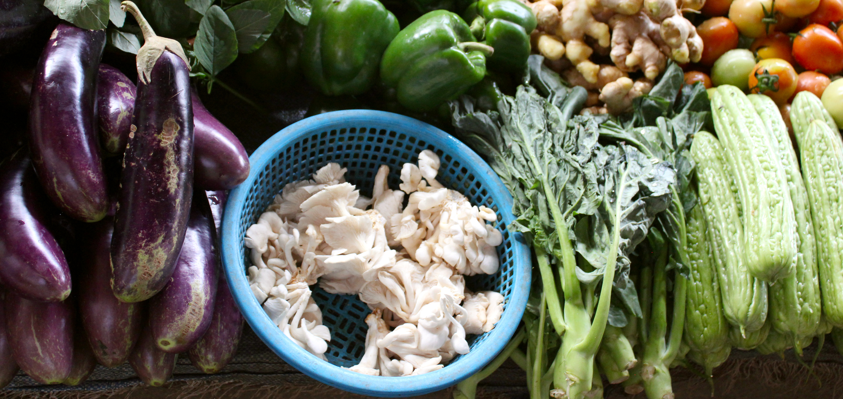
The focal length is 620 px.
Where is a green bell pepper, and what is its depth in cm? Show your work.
Location: (433, 60)
Edges: (387, 87), (473, 38)
Size in the image = sqrt((473 - 387)**2 + (87 - 38)**2) = 99 px
True size ~ 10.5 cm
Distance = focal length * true size / size in the image = 620 * 10.5 / 99 = 65.8 cm
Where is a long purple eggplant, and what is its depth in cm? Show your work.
Location: (68, 123)
Edges: (65, 23), (73, 217)
Size in the image = sqrt((73 - 65)**2 + (217 - 23)**2) = 194 px
True size ~ 14.5 cm
Distance = focal length * true size / size in the image = 620 * 14.5 / 194 = 46.3 cm
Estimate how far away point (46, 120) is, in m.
0.455
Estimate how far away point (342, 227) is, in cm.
60.0
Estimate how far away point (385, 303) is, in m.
0.605
